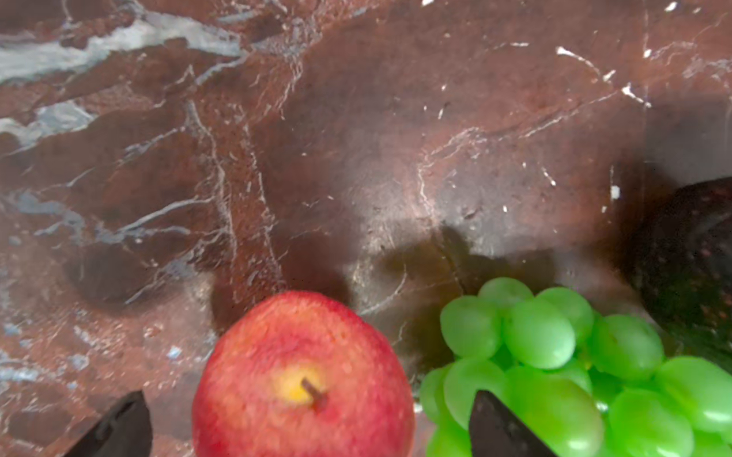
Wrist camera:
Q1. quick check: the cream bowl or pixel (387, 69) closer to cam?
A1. no cream bowl in this image

Q2. Is the red fruit nearer the camera than pixel (469, 277), or is it the reverse?
A2. the red fruit

Q3. Find the depth of pixel (545, 73). In m, please.
A3. 0.133 meters

